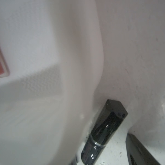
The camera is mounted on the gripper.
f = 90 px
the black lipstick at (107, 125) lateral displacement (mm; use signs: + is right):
9
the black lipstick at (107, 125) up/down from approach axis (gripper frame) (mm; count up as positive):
21
